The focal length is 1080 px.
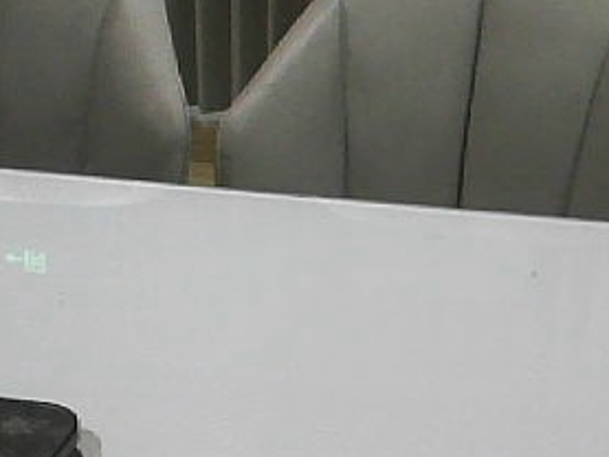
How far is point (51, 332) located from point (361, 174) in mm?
583

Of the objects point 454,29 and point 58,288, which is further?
point 454,29

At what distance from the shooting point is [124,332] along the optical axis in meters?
0.631

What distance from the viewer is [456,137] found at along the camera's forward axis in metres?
1.162

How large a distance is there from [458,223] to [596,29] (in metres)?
0.368

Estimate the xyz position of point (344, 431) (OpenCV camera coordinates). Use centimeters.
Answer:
(1.9, 10.0, 52.8)

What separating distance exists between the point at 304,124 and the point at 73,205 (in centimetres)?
34.1

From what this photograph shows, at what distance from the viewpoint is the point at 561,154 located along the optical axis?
1.101 metres

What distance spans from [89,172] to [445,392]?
0.693 meters

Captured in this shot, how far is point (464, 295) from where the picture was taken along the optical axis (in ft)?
2.297

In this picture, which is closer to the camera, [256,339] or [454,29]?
[256,339]

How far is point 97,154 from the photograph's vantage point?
1.161 metres

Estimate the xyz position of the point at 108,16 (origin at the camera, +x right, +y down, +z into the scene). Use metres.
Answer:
(-0.204, -0.220, 1.175)

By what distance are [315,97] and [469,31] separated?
181 mm

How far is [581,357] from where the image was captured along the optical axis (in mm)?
615

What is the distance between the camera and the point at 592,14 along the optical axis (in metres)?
1.109

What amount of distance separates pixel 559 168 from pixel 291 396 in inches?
24.48

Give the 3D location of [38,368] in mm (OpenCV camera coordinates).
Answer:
(-142, 75, 585)

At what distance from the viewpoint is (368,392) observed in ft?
1.859

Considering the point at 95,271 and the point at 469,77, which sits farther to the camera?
the point at 469,77

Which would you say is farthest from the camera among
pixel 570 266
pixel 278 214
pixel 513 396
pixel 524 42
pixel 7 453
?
pixel 524 42

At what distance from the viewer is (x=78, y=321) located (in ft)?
2.109

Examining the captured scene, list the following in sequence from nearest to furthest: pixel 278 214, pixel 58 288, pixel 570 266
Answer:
1. pixel 58 288
2. pixel 570 266
3. pixel 278 214
